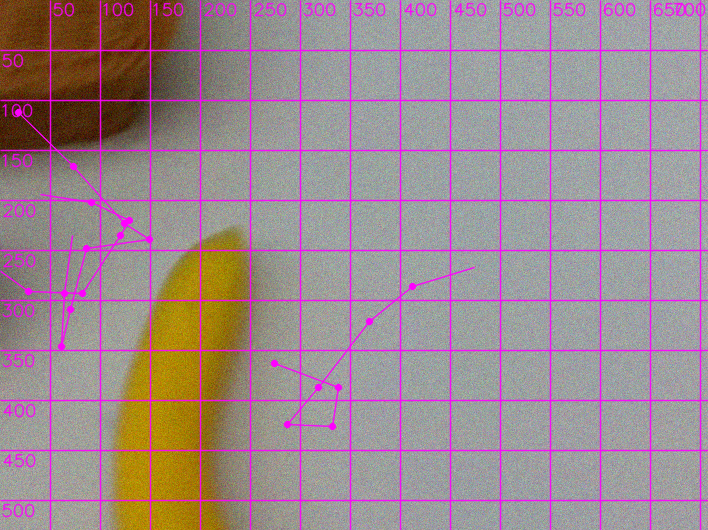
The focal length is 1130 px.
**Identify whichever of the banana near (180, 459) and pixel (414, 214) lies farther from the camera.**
Pixel (414, 214).

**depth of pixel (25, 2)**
About 60.3 cm.

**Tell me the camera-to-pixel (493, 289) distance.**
About 46.0 cm.

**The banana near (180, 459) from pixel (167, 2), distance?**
About 21.3 cm.

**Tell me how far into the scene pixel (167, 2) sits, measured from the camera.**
About 49.8 cm.

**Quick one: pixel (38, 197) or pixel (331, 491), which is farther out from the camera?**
Pixel (38, 197).

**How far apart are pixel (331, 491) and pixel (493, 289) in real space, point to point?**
About 10.9 cm.

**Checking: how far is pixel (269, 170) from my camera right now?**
About 51.1 cm.

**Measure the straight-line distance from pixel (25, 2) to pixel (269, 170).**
About 19.4 cm.

